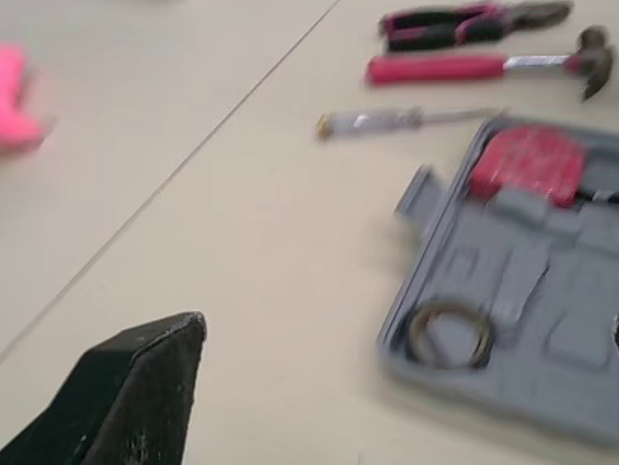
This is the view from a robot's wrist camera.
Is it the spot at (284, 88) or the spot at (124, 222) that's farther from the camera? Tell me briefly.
The more distant is the spot at (284, 88).

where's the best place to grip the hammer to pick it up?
around the middle of its handle

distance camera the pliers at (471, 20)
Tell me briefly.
I'd say 47.3 centimetres.

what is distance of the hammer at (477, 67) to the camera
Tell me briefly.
Looks like 43.4 centimetres.

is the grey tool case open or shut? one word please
open

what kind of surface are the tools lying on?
a smooth, cream-coloured surface

